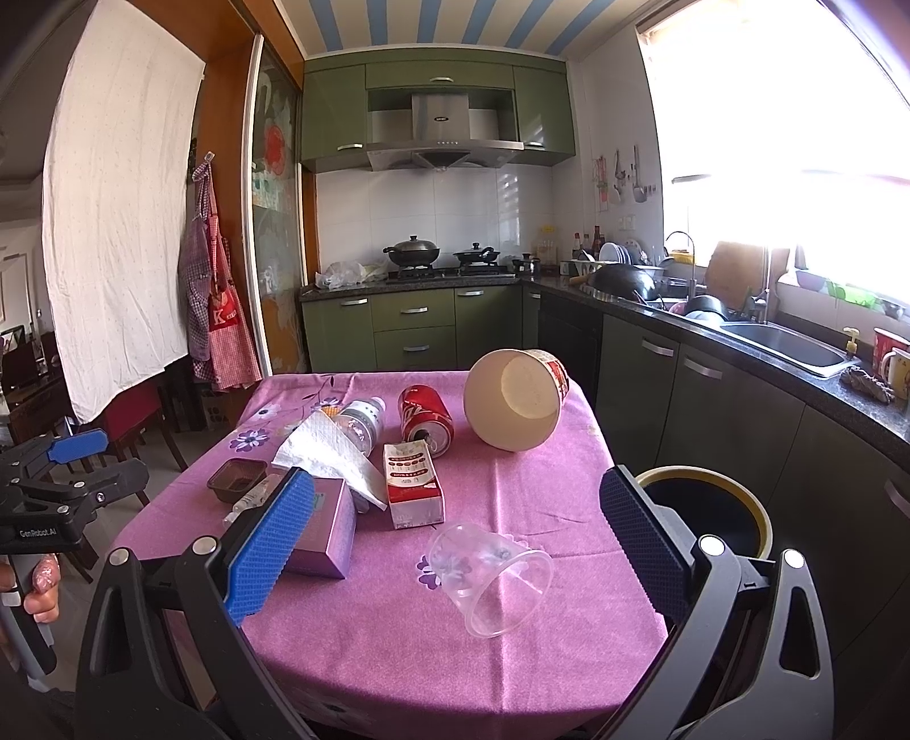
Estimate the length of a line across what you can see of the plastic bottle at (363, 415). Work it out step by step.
Actual size ≈ 5.3 cm
Endpoints: (350, 401), (380, 435)
Size in the image = √((380 - 350)² + (435 - 401)²) = 45 px
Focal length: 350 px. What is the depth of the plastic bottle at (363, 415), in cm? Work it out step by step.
Depth = focal length × actual size / size in the image = 350 × 5.3 / 45 = 41.2 cm
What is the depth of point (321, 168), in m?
1.915
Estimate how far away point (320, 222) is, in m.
2.123
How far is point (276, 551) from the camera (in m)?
0.079
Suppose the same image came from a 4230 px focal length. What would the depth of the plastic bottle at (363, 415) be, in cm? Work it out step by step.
Depth = focal length × actual size / size in the image = 4230 × 5.3 / 45 = 498.2 cm
